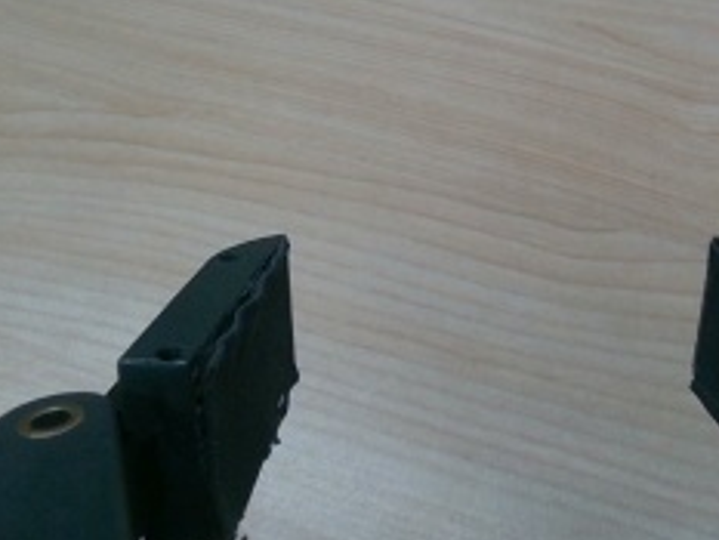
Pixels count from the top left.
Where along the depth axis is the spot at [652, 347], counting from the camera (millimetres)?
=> 158 millimetres.
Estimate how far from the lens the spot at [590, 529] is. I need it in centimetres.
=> 13.7 centimetres.
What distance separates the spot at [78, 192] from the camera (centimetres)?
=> 22.1 centimetres.
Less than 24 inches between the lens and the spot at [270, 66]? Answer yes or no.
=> Yes.
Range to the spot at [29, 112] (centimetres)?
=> 25.0 centimetres.
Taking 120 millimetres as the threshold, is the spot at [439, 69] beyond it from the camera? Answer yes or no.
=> Yes.
